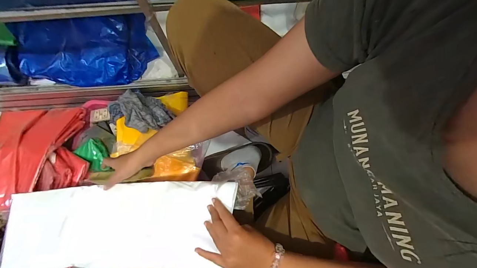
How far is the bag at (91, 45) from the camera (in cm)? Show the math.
Endpoints: (11, 57), (154, 46)
Physical span ≈ 39.1 cm
Span in pixels = √((154 - 11)² + (57 - 46)²) = 143 px
Focal length ≈ 210 px
Depth = focal length × physical span / span in pixels = 210 × 39.1 / 143 = 57.4 cm
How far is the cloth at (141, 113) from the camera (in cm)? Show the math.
Endpoints: (110, 102), (170, 121)
Physical span ≈ 16.9 cm
Span in pixels = √((170 - 110)² + (121 - 102)²) = 63 px
Depth = focal length × physical span / span in pixels = 210 × 16.9 / 63 = 56.3 cm
